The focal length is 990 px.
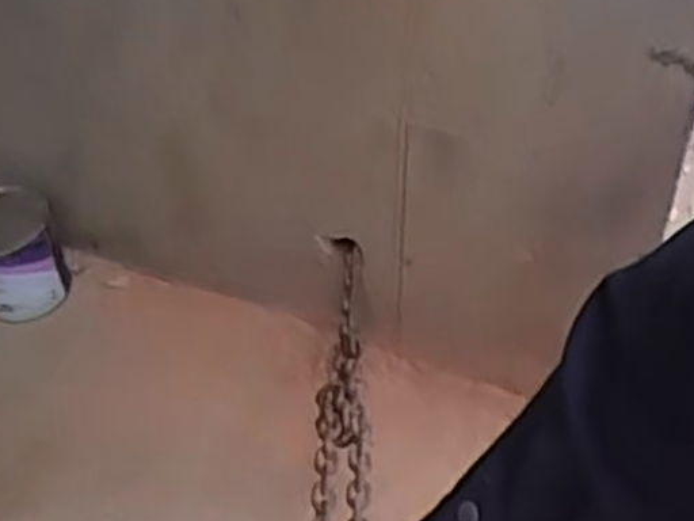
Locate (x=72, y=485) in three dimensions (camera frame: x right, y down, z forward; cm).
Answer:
(-36.9, 30.2, 131.2)

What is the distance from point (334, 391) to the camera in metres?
1.10

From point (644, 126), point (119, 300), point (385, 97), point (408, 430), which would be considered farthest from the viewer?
point (119, 300)

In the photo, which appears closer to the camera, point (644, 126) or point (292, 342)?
point (644, 126)

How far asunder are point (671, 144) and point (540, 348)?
14.53 inches

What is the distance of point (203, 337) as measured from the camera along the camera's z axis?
1485 mm

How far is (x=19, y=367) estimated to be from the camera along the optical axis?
4.827 ft

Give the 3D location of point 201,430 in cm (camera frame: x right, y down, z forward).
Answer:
(-20.5, 24.0, 138.2)

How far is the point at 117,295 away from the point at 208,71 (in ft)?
1.51

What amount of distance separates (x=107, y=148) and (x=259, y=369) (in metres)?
0.40

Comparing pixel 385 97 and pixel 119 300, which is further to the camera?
pixel 119 300

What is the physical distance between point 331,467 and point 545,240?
37.8 centimetres

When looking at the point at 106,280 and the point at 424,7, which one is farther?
the point at 106,280

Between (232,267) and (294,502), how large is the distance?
15.18 inches

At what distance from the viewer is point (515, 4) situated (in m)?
1.09

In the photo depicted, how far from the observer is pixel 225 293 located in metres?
1.51

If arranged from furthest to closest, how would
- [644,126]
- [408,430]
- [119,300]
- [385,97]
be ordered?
1. [119,300]
2. [408,430]
3. [385,97]
4. [644,126]

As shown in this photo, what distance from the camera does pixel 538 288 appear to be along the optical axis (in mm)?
1245

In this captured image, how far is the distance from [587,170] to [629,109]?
3.71 inches

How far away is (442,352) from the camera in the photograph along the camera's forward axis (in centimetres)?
137.7

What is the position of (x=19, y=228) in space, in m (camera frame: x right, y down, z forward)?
(-0.507, -0.049, 1.508)

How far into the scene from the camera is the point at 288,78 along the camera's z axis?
3.943 ft

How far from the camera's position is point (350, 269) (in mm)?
1357
